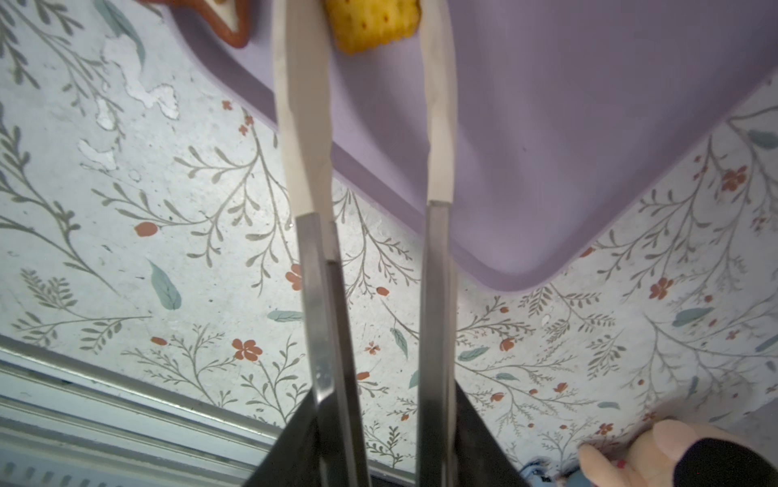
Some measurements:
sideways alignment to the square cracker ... Left 0.6 centimeters.
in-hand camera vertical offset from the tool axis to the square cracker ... Up 11.0 centimeters.
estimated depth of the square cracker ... 10.0 centimeters.
